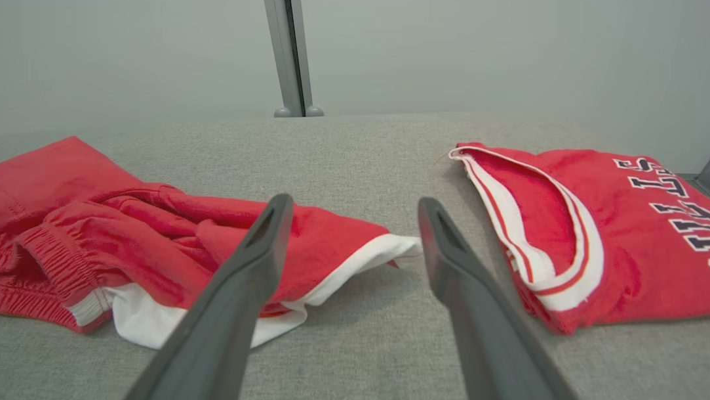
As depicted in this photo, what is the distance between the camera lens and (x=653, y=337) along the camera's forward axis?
0.595ft

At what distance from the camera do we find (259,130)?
15.30 inches

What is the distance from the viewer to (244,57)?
0.627 meters

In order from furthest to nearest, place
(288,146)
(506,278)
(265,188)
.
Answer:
1. (288,146)
2. (265,188)
3. (506,278)

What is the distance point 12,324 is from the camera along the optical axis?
0.648 ft

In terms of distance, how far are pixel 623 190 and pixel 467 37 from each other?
1.502 feet

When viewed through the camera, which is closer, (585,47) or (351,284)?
(351,284)

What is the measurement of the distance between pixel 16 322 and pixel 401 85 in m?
0.644

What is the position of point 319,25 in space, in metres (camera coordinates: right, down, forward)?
(-0.067, -0.330, 0.590)

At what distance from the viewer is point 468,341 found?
0.226 ft

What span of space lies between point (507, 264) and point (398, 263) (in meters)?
0.074

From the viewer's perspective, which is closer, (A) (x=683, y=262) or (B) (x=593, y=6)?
(A) (x=683, y=262)

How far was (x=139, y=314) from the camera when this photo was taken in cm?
19.0

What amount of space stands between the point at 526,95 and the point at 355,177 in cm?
55.2

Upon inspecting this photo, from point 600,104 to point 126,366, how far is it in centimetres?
87.4

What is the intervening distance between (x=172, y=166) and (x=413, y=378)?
0.963 feet

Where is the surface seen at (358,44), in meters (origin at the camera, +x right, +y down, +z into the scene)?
(0.008, -0.302, 0.610)

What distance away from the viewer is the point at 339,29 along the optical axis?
593 millimetres

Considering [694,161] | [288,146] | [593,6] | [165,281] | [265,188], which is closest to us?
[165,281]

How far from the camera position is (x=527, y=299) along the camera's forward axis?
0.192 m

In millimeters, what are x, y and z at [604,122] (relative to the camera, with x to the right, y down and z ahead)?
(562, -174, 693)

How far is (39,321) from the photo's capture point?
198mm

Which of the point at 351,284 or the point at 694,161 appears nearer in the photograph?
the point at 351,284
